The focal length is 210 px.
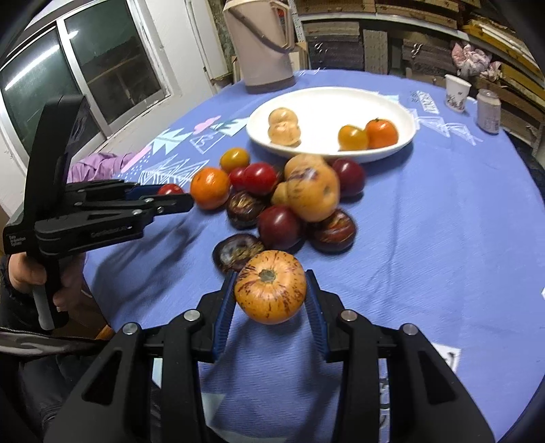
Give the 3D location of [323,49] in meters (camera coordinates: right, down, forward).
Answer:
(0.376, -1.208, 1.039)

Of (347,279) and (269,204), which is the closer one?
(347,279)

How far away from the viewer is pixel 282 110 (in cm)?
27.9

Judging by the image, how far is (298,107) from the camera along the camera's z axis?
0.352 m

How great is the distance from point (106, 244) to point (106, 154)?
3.186 feet

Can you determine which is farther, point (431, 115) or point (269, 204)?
point (431, 115)

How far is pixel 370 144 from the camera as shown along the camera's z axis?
0.220 m

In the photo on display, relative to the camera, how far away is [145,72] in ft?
3.275

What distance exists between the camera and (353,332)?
0.214 ft

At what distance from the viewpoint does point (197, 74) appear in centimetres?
122.8

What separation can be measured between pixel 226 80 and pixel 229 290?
6.182 feet

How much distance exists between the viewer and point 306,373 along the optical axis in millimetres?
112

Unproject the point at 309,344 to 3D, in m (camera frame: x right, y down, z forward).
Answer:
(0.027, 0.083, 0.126)

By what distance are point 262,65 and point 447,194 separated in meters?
0.544

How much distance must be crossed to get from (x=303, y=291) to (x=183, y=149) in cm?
38.8

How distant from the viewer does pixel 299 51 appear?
1067 mm

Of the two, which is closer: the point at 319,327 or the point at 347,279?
the point at 319,327
